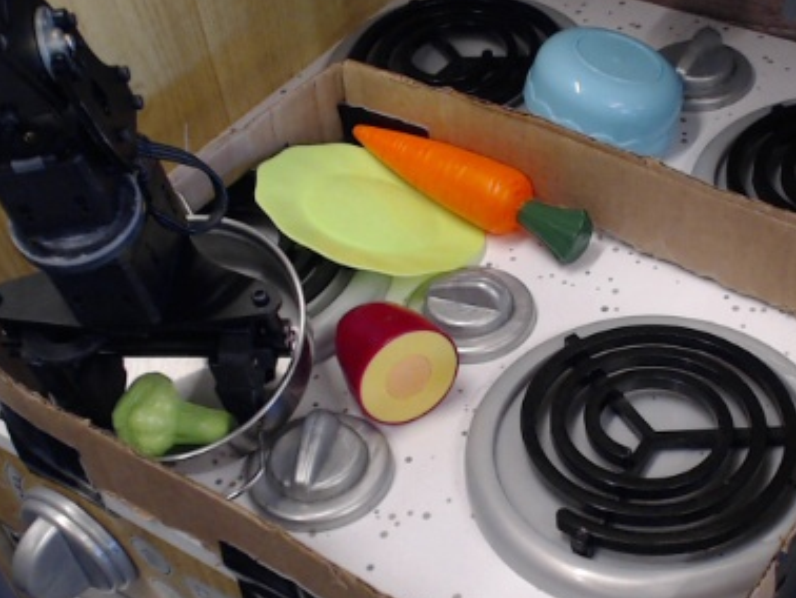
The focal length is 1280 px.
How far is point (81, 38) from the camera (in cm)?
34.7
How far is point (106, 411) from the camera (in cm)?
47.2
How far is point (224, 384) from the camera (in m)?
0.439
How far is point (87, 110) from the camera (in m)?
0.343
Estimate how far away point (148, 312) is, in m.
0.412
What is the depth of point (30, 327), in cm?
43.5
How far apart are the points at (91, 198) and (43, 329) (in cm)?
8.4
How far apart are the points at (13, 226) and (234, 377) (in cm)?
8.7
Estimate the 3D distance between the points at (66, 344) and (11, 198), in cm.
8.6
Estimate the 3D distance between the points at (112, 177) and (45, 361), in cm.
8.7
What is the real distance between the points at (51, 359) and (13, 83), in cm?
14.6
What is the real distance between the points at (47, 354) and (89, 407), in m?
0.032
